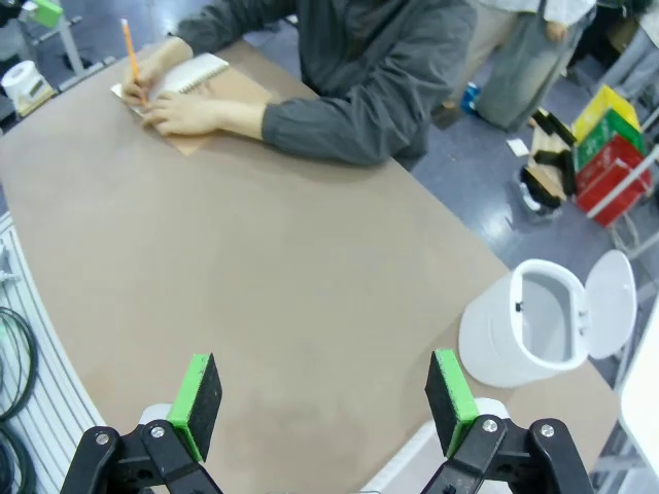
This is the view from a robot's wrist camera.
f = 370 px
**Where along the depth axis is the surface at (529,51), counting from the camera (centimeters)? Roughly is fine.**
147 cm

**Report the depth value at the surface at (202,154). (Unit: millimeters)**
573 mm

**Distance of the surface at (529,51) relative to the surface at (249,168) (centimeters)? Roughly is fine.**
168 cm

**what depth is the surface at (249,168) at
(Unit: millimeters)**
572 mm

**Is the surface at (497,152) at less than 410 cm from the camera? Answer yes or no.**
yes

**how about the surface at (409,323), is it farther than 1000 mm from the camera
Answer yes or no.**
no

